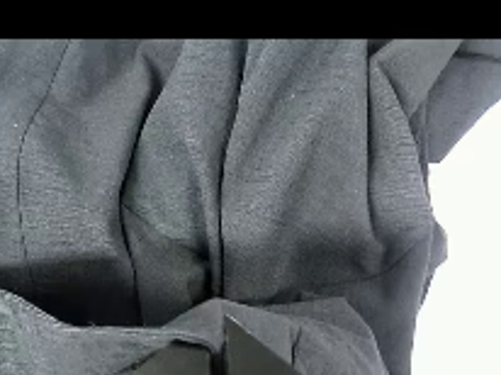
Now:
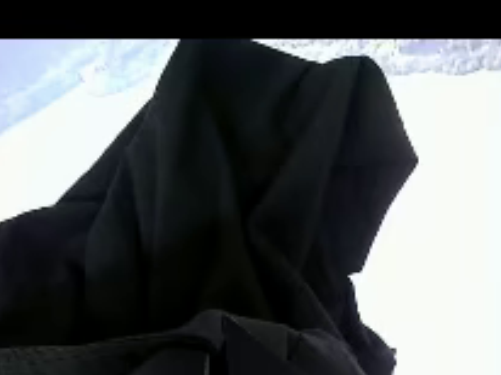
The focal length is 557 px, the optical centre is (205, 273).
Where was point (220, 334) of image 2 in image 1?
on the gripper
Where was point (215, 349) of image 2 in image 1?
on the gripper
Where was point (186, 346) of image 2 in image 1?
on the gripper
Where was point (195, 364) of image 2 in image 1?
on the gripper
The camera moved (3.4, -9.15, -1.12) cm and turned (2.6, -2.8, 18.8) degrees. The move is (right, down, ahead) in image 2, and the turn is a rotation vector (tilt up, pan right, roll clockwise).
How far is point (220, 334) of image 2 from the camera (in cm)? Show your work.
Same point in image 1: it moves with the camera, so can't triangulate
Estimated depth ≈ 15.0 cm
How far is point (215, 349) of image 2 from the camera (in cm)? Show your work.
Same point in image 1: it moves with the camera, so can't triangulate
Estimated depth ≈ 14.5 cm
